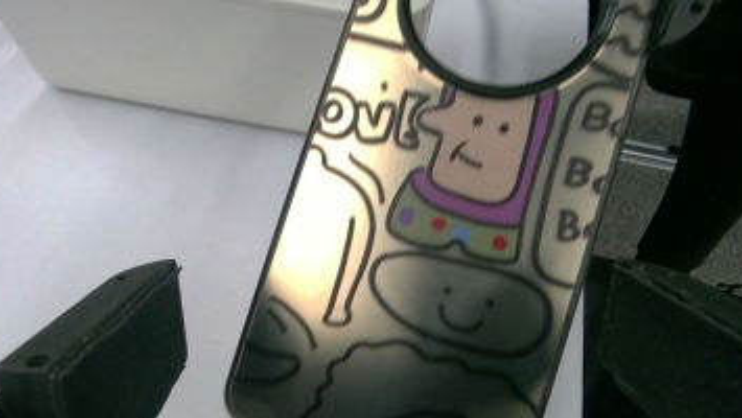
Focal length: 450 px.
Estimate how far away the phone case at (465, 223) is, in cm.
11.6
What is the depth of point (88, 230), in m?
0.26
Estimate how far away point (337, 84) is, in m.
0.12
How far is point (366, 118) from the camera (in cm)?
12.3
